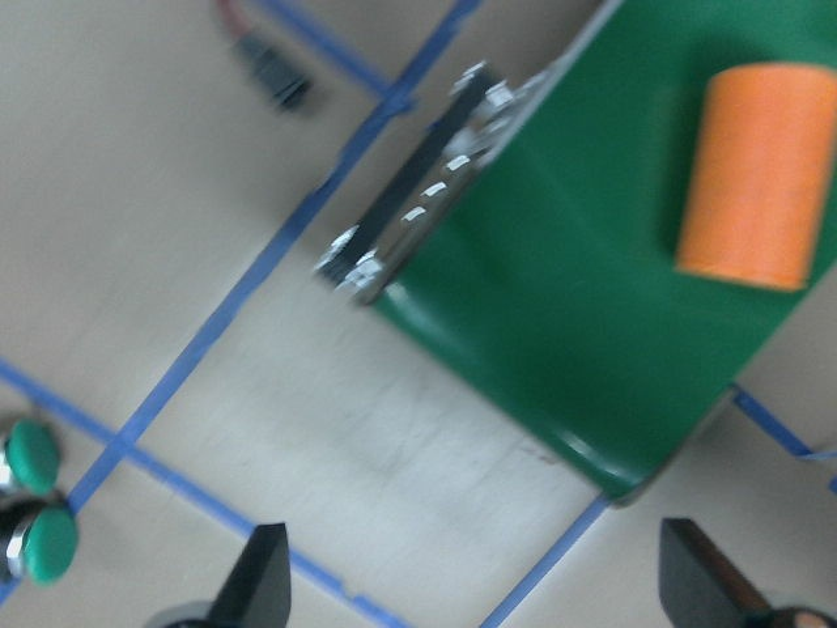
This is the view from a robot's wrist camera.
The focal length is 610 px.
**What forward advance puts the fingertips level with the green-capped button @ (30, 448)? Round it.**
About 15cm

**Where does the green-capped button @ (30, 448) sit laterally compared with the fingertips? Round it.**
Left: 22cm

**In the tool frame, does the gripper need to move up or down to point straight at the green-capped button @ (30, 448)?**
Down

